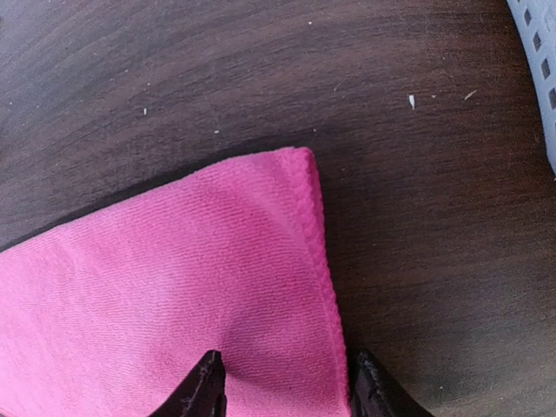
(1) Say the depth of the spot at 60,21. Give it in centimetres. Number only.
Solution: 13.5
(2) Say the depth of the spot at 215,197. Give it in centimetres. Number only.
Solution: 9.8
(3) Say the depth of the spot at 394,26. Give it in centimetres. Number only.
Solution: 9.2
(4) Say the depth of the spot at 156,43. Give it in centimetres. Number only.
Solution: 11.4
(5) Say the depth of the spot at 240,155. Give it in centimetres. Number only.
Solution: 10.4
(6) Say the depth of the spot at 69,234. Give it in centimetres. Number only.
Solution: 11.4
